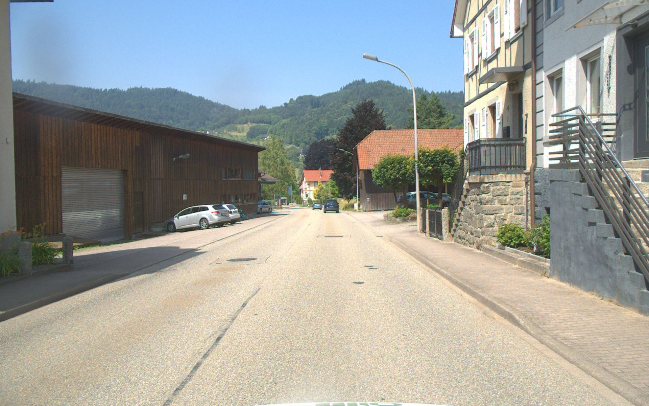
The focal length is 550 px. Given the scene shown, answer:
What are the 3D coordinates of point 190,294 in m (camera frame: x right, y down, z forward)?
(-2.36, 1.53, 9.23)

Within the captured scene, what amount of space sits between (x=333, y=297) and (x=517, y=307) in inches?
110

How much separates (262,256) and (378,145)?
4841 centimetres

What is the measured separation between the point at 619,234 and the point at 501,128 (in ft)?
31.4

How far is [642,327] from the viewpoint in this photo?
20.5 ft

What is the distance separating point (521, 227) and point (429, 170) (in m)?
9.16

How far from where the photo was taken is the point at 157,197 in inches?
1518

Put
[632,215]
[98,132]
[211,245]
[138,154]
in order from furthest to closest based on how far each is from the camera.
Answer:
[138,154]
[98,132]
[211,245]
[632,215]

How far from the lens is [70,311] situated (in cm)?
829

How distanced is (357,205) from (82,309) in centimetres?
6077

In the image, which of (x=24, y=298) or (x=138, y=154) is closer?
(x=24, y=298)

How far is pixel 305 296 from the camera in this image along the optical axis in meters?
8.78

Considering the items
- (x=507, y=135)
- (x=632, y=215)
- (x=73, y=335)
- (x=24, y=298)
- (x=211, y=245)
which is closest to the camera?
(x=73, y=335)

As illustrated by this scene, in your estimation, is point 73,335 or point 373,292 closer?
point 73,335

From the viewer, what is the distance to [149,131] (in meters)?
37.2

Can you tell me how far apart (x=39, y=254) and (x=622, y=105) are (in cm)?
1239

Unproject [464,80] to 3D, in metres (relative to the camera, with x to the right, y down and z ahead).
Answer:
(5.23, -4.42, 21.19)

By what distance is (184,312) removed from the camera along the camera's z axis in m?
7.73

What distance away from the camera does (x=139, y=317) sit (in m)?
7.46

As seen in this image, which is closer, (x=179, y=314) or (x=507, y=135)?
(x=179, y=314)

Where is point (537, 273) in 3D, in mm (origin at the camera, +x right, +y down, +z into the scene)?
(3942, 1325, 10354)

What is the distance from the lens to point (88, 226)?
31476mm

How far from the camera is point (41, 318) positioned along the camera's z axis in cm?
790
